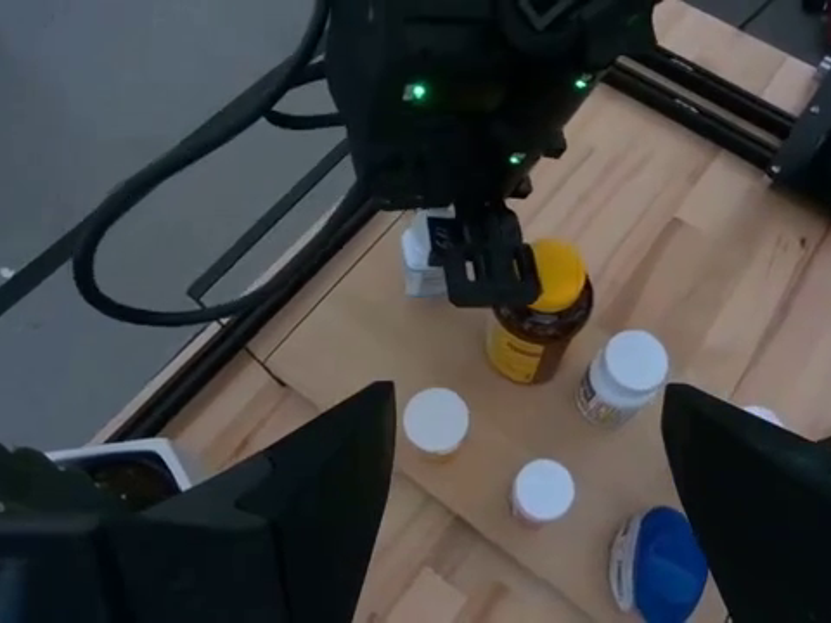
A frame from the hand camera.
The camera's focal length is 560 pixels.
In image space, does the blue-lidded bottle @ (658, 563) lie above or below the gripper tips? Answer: below
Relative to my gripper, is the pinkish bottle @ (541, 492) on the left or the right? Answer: right
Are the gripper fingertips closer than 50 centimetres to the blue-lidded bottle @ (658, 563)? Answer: yes
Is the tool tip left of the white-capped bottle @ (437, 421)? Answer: no
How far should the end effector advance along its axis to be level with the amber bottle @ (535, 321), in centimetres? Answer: 23.7 centimetres
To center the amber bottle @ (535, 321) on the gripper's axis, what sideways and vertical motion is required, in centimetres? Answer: right: 1.9 centimetres, then down: 6.9 centimetres
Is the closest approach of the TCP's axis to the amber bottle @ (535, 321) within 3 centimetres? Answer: no
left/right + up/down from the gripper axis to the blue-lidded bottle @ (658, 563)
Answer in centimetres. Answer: right: 9.0 centimetres, then down: 19.5 centimetres
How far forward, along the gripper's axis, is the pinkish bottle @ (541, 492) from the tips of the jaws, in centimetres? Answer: 20.0 centimetres
